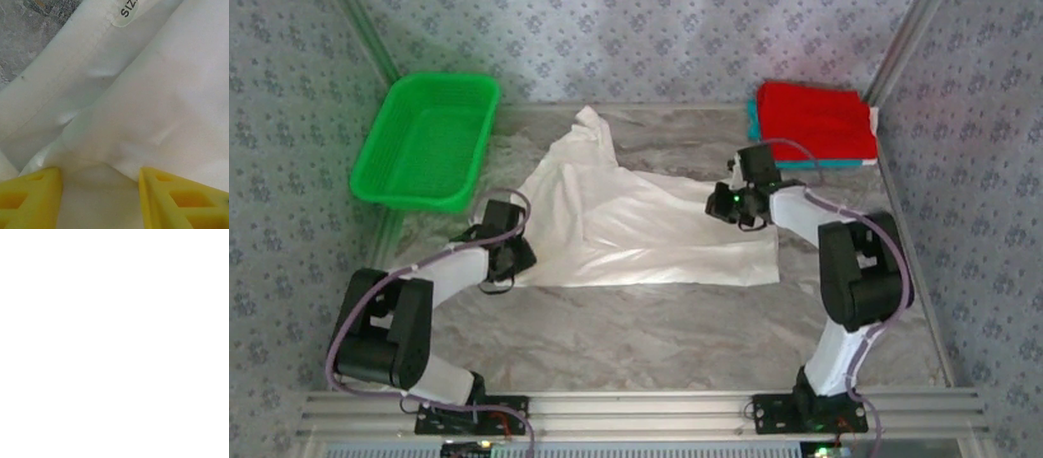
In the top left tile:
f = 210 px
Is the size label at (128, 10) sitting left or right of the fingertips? Going by the photo, right.
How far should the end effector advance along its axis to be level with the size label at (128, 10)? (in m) 0.032 metres along the approach axis.
